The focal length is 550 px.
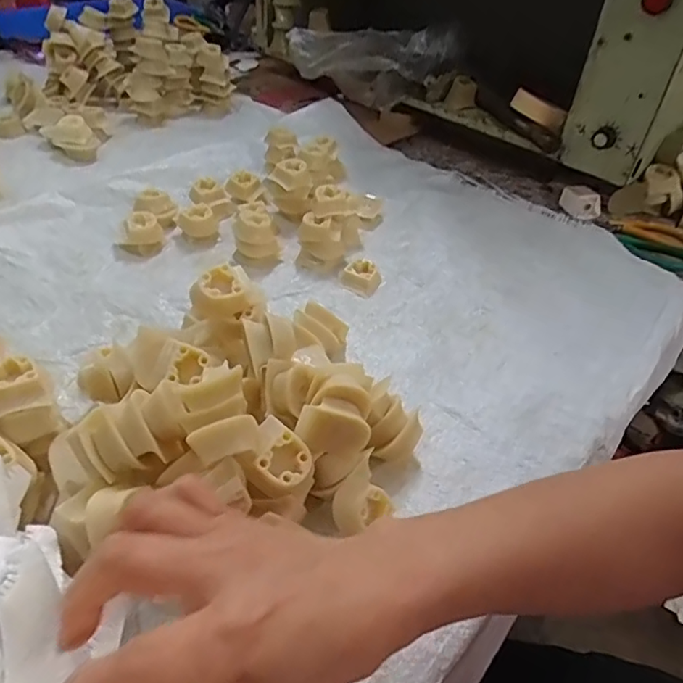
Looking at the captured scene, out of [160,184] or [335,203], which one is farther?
[160,184]

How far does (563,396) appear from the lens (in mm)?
471

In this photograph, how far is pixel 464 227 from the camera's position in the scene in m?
0.668

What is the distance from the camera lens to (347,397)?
355 millimetres

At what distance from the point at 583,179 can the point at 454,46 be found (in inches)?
11.59

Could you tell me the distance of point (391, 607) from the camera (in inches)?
8.54

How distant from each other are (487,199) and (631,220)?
0.611ft

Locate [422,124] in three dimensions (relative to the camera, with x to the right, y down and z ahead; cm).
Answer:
(12.7, -34.1, 86.9)

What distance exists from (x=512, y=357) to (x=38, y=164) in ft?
2.098

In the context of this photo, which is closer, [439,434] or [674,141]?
[439,434]

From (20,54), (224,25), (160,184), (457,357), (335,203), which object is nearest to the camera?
(457,357)

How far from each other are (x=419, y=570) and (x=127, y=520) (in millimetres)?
119

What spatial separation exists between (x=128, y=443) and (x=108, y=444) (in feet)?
0.039

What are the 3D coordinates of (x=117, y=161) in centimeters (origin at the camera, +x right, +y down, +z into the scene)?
(-29.1, -23.5, 72.0)

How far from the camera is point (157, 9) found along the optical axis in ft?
2.909

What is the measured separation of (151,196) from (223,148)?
0.539 feet

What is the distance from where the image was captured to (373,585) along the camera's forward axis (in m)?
0.222

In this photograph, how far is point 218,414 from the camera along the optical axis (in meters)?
0.310

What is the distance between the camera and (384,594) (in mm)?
219

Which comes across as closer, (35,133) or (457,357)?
(457,357)

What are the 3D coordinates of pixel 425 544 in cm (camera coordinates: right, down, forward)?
(3.7, 9.0, 24.5)

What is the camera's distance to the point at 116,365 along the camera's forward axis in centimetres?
40.2

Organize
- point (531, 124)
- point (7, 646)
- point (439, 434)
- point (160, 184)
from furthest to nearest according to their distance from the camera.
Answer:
point (531, 124), point (160, 184), point (439, 434), point (7, 646)
